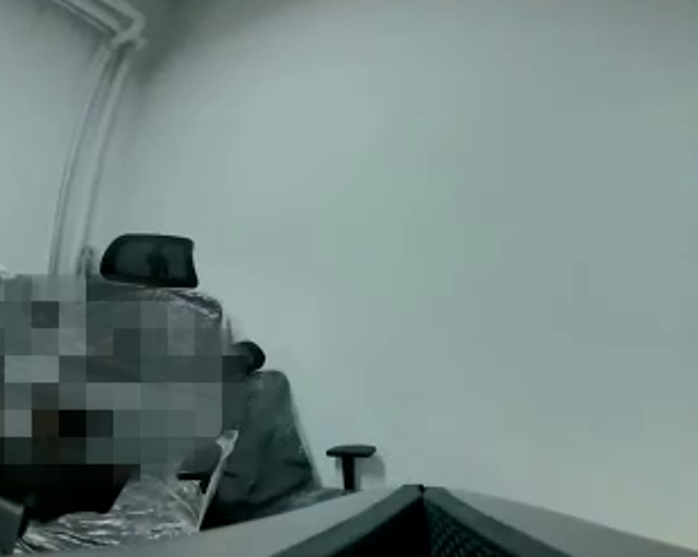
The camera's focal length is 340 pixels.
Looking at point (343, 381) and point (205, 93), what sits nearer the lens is point (343, 381).
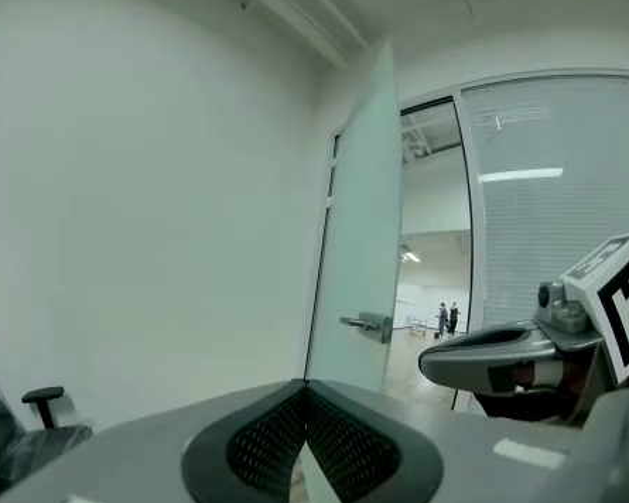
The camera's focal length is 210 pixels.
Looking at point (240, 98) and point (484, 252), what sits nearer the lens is point (484, 252).
